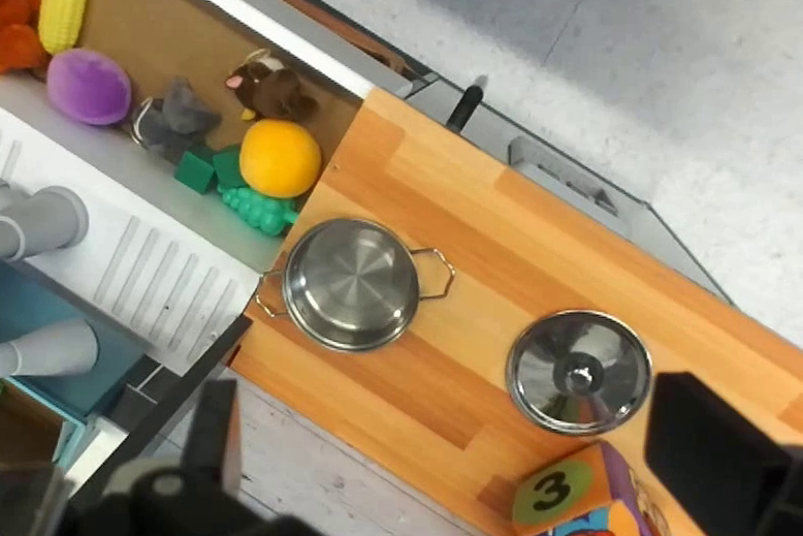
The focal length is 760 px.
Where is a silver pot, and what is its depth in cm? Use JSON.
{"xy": [352, 283], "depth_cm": 56.3}
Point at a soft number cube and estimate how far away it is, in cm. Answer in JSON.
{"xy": [587, 513], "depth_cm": 49.6}
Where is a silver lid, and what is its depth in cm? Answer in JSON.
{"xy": [579, 374], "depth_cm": 54.3}
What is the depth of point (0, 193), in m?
0.590
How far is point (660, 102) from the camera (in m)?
1.058
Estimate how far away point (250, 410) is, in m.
0.589
